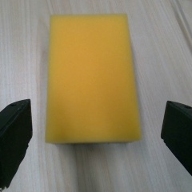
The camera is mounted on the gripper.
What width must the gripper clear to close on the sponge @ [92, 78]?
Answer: approx. 68mm
